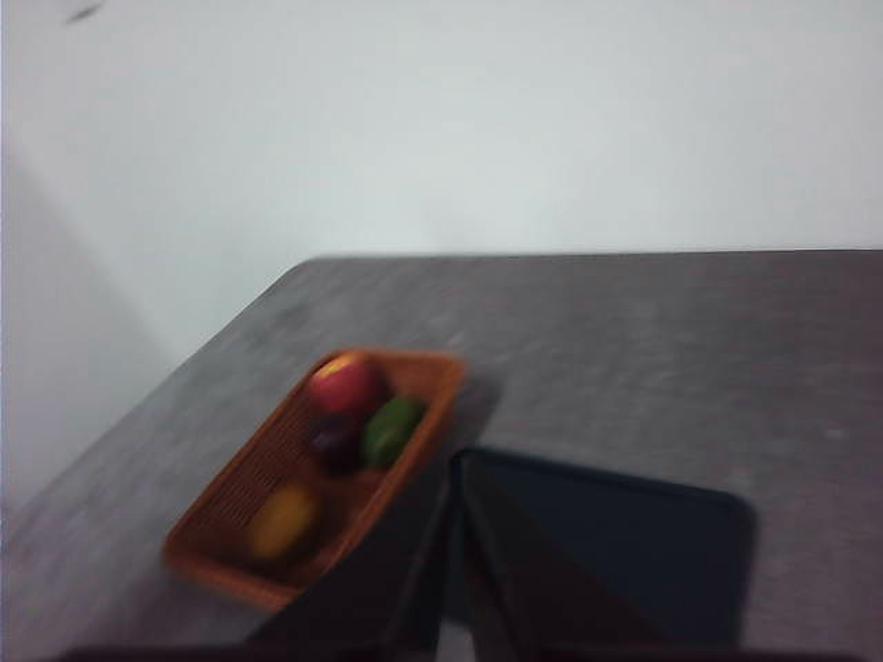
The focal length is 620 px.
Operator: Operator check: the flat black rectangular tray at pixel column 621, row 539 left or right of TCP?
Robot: right
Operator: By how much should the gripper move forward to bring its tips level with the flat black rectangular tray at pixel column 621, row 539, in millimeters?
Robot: 291 mm
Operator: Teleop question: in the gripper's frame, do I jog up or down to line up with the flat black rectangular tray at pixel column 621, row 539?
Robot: down
